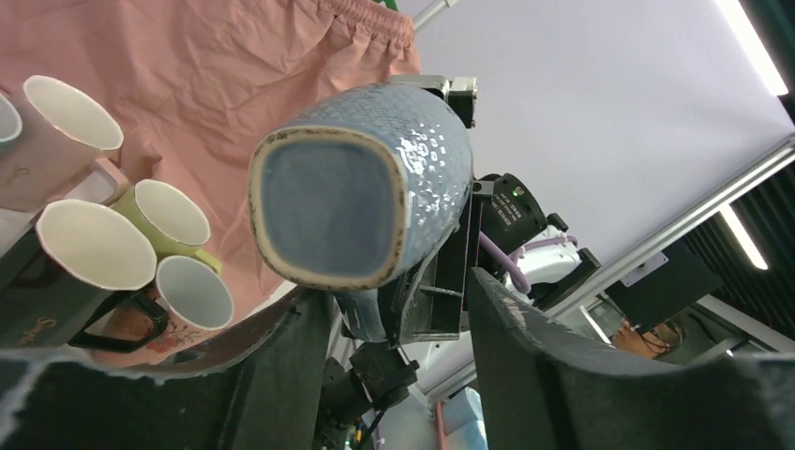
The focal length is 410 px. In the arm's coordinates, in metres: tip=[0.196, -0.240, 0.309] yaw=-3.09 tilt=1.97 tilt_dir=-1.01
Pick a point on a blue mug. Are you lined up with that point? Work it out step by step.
Blue mug: pixel (360, 172)
Spot straight below the gripper: (367, 302)
Offset right in the picture ≈ -0.038 m
Offset up in the picture ≈ -0.046 m (measured parallel to the ground, though from here the point appears above the landing spot)
Picture right, in the arm's axes = (cos(yaw), sin(yaw)) = (cos(-3.09), sin(-3.09)) = (-0.999, -0.052)
Picture up, in the arm's axes = (-sin(yaw), cos(yaw)) = (0.052, -0.999)
Move = offset right × picture right + offset up × picture up = -0.038 × (-0.999, -0.052) + (-0.046) × (0.052, -0.999) = (0.036, 0.048) m
Target = tip + move = (0.196, -0.240) + (0.036, 0.048) = (0.232, -0.192) m
Length of the move = √(0.036² + 0.048²) = 0.060 m
Lined up (within 0.02 m)? 0.060 ≥ 0.02, so no
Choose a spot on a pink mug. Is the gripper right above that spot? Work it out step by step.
Pink mug: pixel (67, 140)
Spot straight below the gripper: (367, 302)
Offset right in the picture ≈ -0.219 m
Offset up in the picture ≈ 0.209 m
Picture right, in the arm's axes = (cos(yaw), sin(yaw)) = (cos(-3.09), sin(-3.09)) = (-0.999, -0.052)
Picture up, in the arm's axes = (-sin(yaw), cos(yaw)) = (0.052, -0.999)
Move = offset right × picture right + offset up × picture up = -0.219 × (-0.999, -0.052) + 0.209 × (0.052, -0.999) = (0.230, -0.197) m
Target = tip + move = (0.196, -0.240) + (0.230, -0.197) = (0.426, -0.437) m
Length of the move = √(0.230² + (-0.197)²) = 0.303 m
Lined up (within 0.02 m)? 0.303 ≥ 0.02, so no
